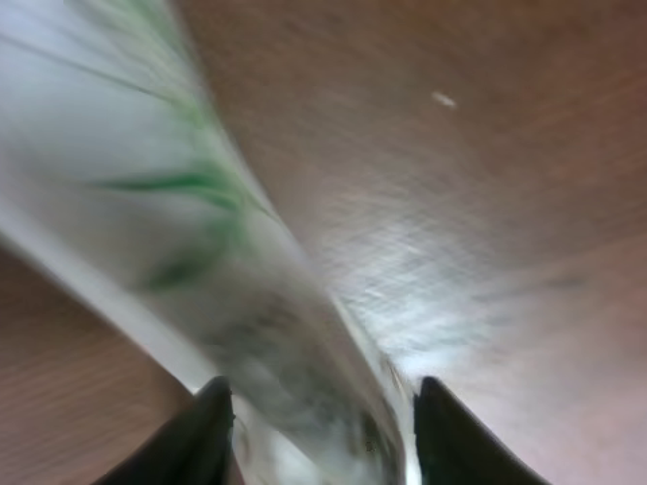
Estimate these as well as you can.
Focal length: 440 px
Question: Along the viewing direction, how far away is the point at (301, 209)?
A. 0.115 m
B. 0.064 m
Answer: A

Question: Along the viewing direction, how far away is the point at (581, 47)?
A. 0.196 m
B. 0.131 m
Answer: B

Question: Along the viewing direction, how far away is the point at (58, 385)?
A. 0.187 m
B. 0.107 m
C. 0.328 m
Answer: B

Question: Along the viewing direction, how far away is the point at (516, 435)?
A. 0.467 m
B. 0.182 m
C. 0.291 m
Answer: B

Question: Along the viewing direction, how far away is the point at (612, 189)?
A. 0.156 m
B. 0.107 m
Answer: A

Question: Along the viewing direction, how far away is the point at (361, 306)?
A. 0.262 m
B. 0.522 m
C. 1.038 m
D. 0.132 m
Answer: D

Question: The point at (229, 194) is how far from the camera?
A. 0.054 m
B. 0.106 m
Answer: B

